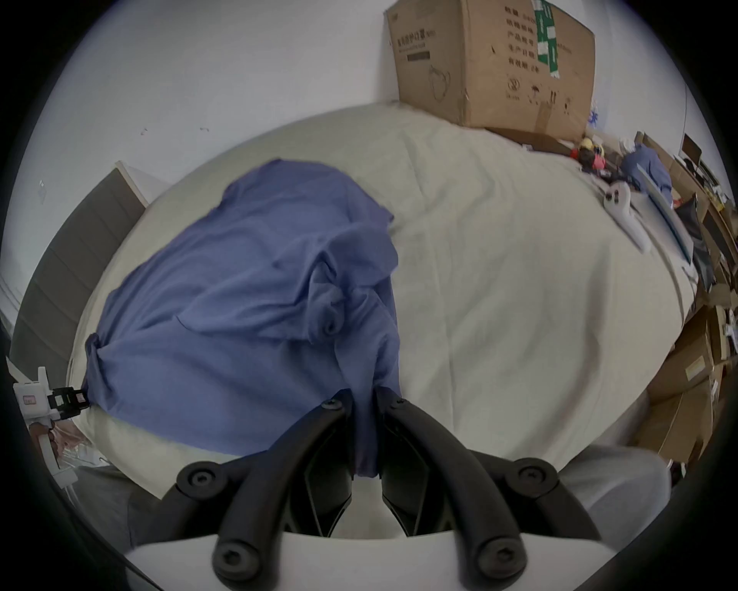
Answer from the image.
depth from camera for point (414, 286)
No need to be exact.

17 centimetres.

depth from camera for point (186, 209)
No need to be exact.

39 centimetres.

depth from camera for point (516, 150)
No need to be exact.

31 centimetres.

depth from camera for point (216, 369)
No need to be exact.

15 centimetres.

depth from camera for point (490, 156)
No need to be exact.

29 centimetres.

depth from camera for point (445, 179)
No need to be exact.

26 centimetres.

